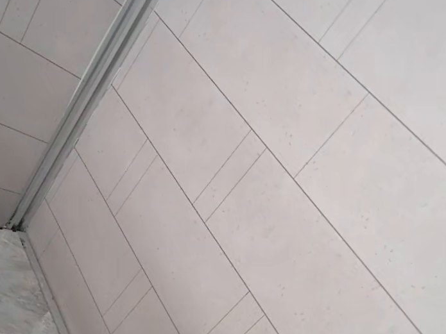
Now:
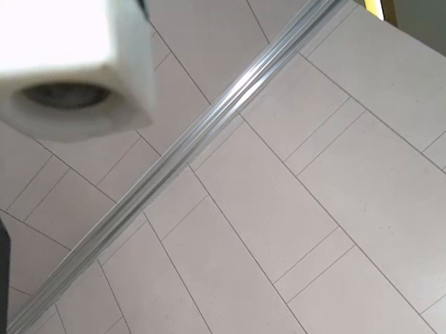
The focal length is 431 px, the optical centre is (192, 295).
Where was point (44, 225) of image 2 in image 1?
[46, 47]
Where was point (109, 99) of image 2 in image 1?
moved
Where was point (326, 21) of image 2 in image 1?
out of view
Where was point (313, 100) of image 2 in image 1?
out of view
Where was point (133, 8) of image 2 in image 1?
moved
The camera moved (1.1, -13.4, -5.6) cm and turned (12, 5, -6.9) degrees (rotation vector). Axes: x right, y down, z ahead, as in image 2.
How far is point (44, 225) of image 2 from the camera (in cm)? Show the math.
In image 1: (46, 47)
Lens distortion: small, but non-square pixels can throw off triangulation
Estimated depth ≈ 80.1 cm
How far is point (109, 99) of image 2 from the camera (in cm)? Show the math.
In image 1: it moved, so can't triangulate
Estimated depth ≈ 8.2 cm
